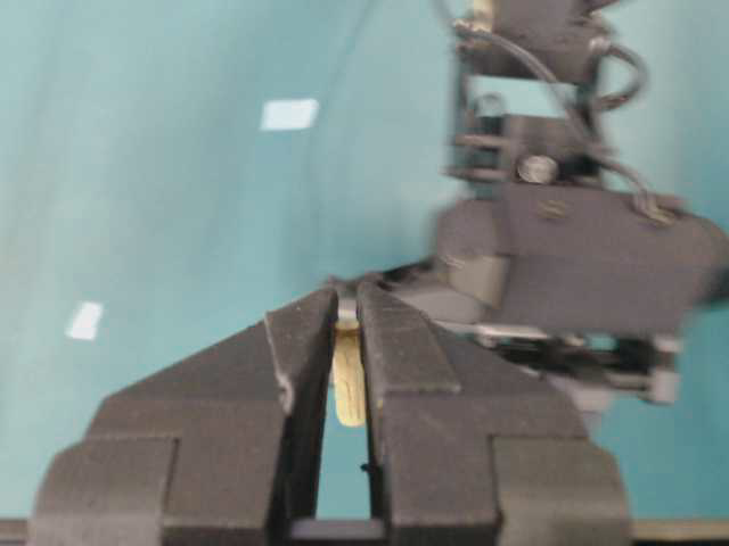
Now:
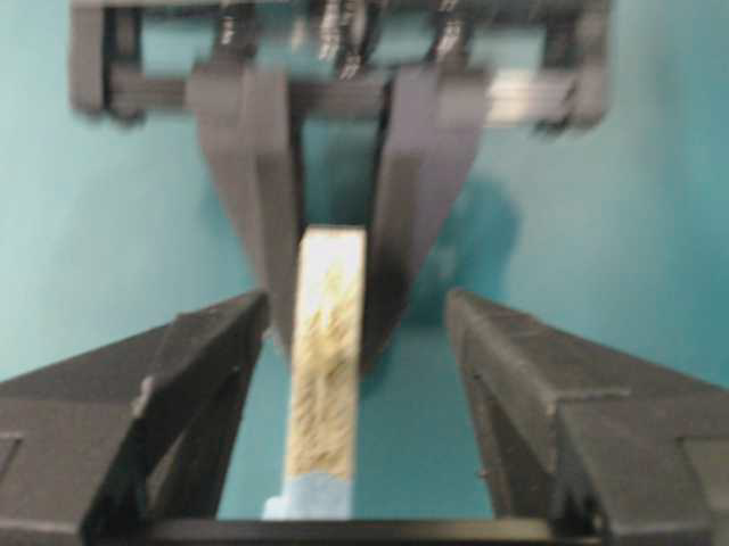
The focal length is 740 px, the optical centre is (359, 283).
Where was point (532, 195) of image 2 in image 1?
hidden
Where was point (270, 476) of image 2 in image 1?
out of view
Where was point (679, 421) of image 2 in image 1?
on the gripper
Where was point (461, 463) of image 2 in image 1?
out of view
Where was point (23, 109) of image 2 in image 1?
[224, 307]
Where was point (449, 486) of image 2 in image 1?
out of view
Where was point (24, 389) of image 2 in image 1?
on the gripper
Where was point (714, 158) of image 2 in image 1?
out of view
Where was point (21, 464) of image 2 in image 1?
on the gripper
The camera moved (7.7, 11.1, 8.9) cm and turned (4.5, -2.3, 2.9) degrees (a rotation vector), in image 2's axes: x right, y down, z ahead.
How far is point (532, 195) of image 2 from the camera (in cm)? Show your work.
Match in image 1: hidden, so can't triangulate
Depth ≈ 26.8 cm
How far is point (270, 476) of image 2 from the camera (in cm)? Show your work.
Match in image 1: out of view, so can't triangulate
Depth ≈ 22.6 cm
